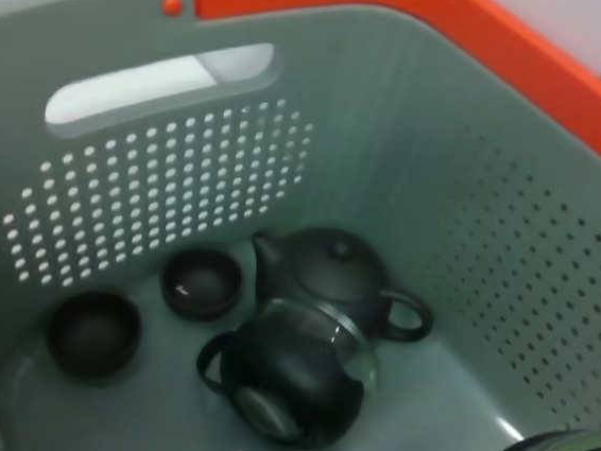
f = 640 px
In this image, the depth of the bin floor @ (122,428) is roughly 0.326 metres.
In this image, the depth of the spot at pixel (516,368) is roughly 0.352 metres.
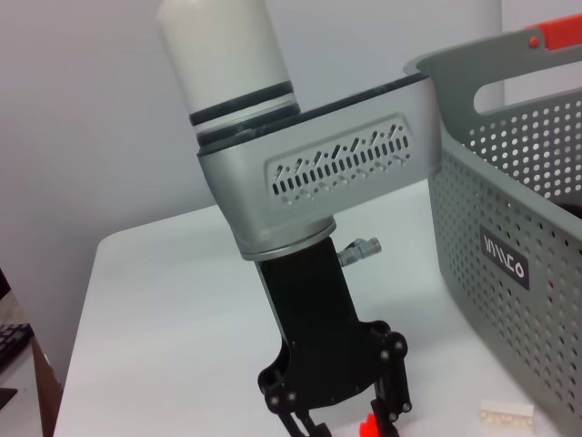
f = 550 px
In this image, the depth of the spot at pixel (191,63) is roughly 0.261 metres.
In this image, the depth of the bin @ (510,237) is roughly 0.317 metres.
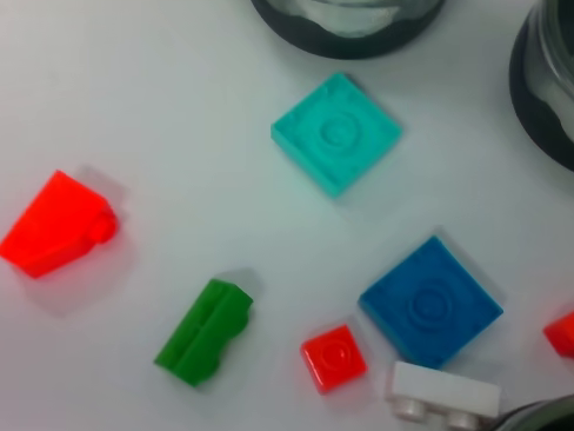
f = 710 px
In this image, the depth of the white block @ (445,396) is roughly 0.207 metres.
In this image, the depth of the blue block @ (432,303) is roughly 0.219 metres.
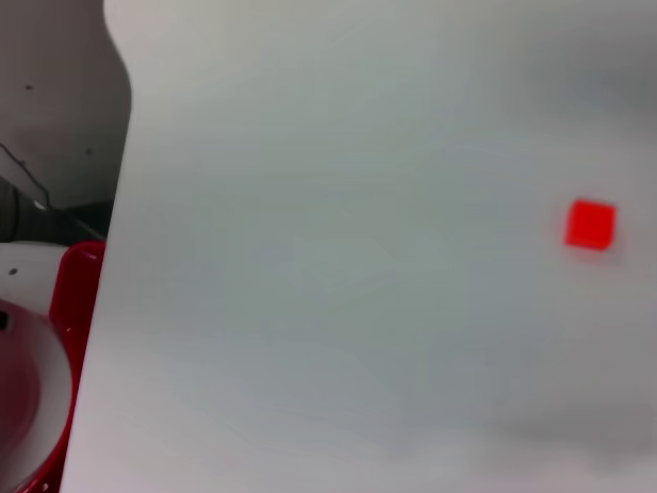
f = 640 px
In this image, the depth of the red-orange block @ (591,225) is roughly 0.260 metres.
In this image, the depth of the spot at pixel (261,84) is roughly 0.295 metres.
